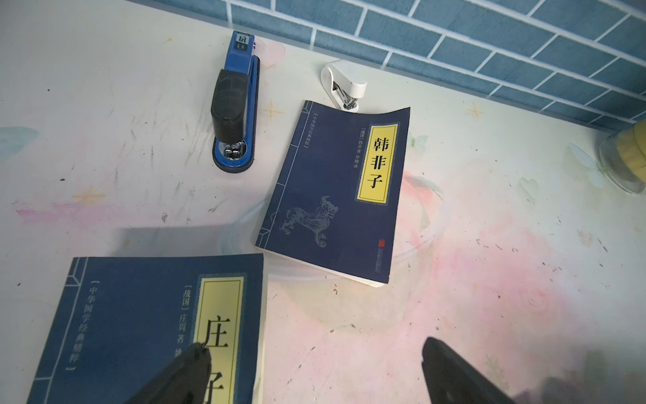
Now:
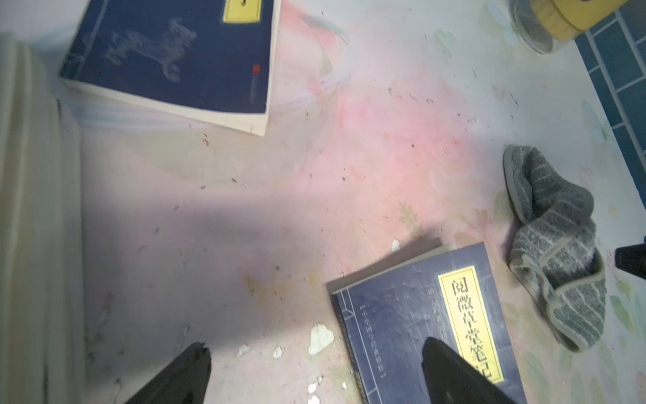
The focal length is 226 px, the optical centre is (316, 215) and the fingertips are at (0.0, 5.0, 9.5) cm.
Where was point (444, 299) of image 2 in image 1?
out of view
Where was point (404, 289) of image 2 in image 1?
out of view
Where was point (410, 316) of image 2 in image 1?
out of view
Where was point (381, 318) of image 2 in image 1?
out of view
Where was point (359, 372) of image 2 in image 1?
out of view
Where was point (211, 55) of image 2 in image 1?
[347, 226]
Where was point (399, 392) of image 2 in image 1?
out of view
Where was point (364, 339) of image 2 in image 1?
out of view
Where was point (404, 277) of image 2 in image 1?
out of view
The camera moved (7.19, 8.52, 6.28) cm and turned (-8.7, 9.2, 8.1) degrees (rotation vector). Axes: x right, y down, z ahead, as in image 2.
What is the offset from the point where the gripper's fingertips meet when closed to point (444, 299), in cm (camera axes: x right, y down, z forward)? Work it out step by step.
In image 1: out of view, so can't triangulate
Depth by eye ≈ 17.7 cm
Right of the camera ≈ 10.1 cm
Down from the camera ≈ 6.2 cm
Offset = (right, down, depth) - fingertips = (10.1, 6.2, 17.7) - (0.0, 5.0, 9.5) = (10.1, 1.2, 8.2) cm
Is that point where the fingertips would close? no
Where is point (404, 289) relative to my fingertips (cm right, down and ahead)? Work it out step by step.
In image 1: out of view, so can't triangulate
Depth by eye ≈ 17.6 cm
Right of the camera ≈ 6.9 cm
Down from the camera ≈ 5.4 cm
Offset = (right, down, depth) - fingertips = (6.9, 5.4, 17.6) - (0.0, 5.0, 9.5) = (6.9, 0.4, 8.1) cm
Is that point where the fingertips would close? no
